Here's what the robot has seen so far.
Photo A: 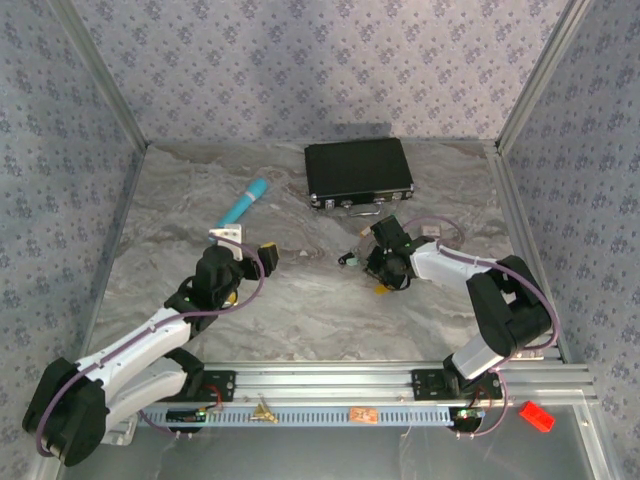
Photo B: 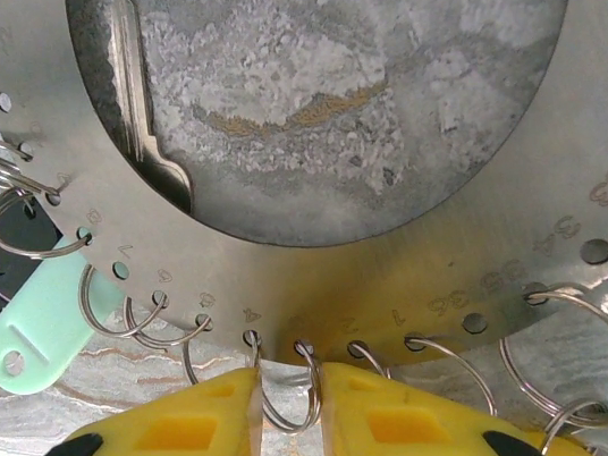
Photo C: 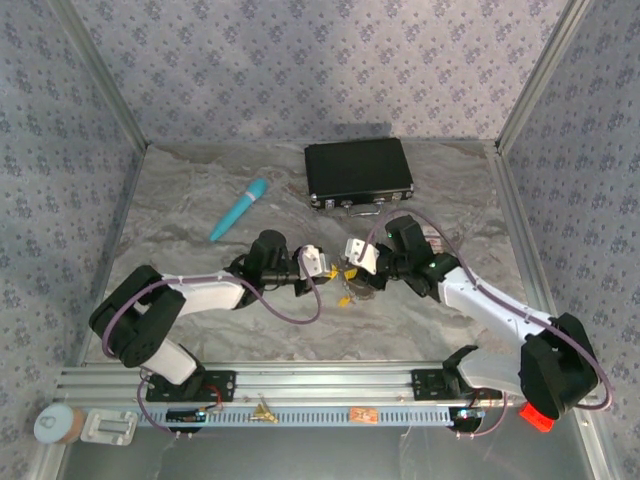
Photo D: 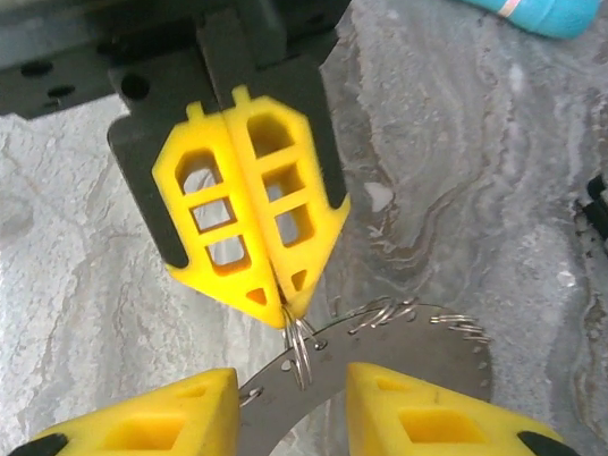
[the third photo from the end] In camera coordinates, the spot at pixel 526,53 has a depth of 0.070 m.
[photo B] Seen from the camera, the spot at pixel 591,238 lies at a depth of 0.074 m.
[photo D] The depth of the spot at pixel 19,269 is 0.224 m.
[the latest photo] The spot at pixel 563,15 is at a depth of 0.362 m.
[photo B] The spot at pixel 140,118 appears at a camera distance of 0.096 m.
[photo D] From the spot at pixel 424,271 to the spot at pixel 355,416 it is 0.198 m.
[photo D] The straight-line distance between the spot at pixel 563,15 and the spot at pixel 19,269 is 0.431 m.
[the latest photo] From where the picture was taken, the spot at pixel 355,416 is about 0.083 m away.
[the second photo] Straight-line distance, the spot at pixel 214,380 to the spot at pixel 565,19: 0.084 m.
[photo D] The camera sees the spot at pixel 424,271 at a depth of 0.271 m.
